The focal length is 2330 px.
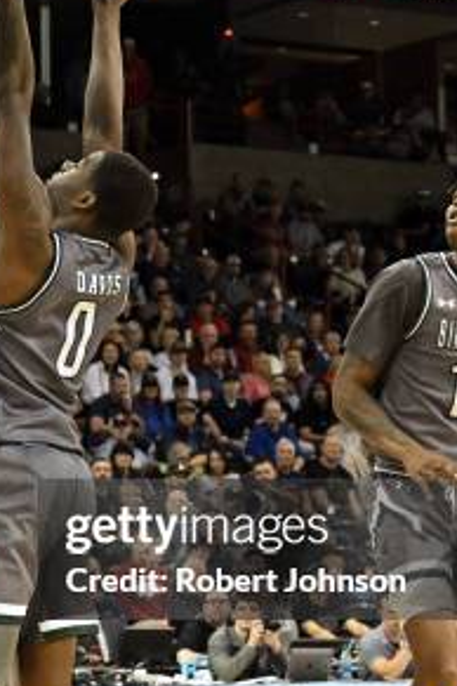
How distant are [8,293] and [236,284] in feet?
60.3

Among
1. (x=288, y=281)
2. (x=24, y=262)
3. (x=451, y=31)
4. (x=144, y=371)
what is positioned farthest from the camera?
(x=451, y=31)

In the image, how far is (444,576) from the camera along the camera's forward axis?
6794 mm

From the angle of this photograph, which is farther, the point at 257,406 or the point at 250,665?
the point at 257,406

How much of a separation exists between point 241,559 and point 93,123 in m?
10.2

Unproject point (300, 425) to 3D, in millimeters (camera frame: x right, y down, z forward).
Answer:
(646, 742, 21016)

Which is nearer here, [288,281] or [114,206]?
[114,206]

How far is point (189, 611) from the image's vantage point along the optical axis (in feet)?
51.2

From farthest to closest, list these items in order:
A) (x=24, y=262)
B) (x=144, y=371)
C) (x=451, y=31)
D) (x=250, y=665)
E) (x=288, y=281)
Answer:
(x=451, y=31) > (x=288, y=281) > (x=144, y=371) > (x=250, y=665) > (x=24, y=262)

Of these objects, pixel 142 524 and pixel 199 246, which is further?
pixel 199 246

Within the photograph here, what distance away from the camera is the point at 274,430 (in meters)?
19.9

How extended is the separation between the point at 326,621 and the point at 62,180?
33.5 ft

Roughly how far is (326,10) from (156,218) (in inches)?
258

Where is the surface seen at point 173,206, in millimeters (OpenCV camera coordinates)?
(-634, -1566, 26677)

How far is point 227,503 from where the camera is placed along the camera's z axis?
17623 mm

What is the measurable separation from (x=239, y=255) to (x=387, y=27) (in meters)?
7.67

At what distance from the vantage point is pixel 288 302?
24.6 meters

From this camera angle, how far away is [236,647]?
50.3ft

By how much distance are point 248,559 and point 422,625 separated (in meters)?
9.83

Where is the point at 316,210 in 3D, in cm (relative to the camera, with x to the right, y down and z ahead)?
(104, -155, 2738)

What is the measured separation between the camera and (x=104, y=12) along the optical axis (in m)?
6.70

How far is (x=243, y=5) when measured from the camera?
102ft

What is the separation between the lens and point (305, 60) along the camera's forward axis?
33064 millimetres
